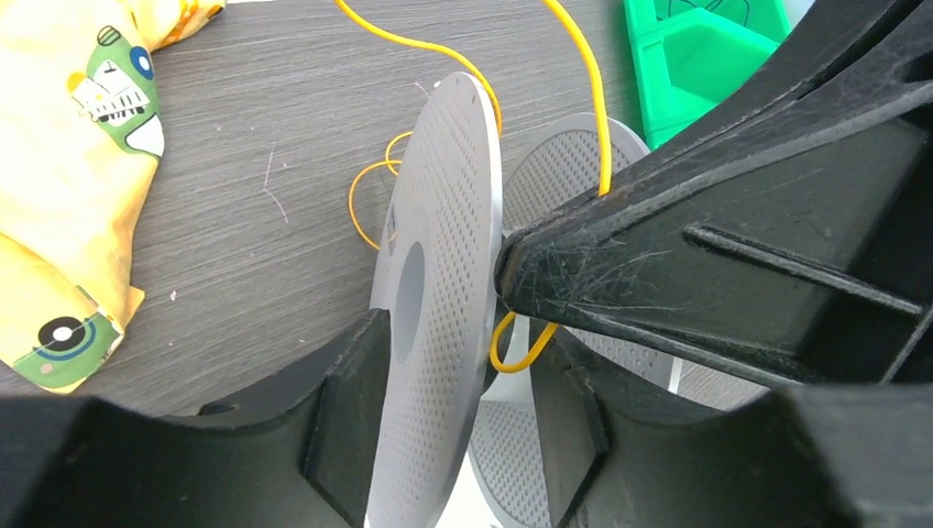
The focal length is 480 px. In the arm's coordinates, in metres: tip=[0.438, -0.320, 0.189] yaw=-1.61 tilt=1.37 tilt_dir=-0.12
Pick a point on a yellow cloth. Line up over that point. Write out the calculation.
Yellow cloth: pixel (83, 140)
Spot straight below the gripper: (458, 323)
Offset right in the picture ≈ -0.176 m
Offset up in the picture ≈ 0.131 m
Picture right, in the arm's axes = (cos(yaw), sin(yaw)) = (cos(-1.61), sin(-1.61)) = (-0.039, -0.999)
Picture up, in the arm's axes = (-sin(yaw), cos(yaw)) = (0.999, -0.039)
Move = offset right · picture right + offset up · picture up = -0.176 · (-0.039, -0.999) + 0.131 · (0.999, -0.039) = (0.138, 0.171) m
Goal = tip + move = (0.438, -0.320) + (0.138, 0.171) = (0.576, -0.149) m
Distance to move = √(0.138² + 0.171²) = 0.220 m
Lined up before the move (within 0.02 m)? 0.220 ≥ 0.02, so no
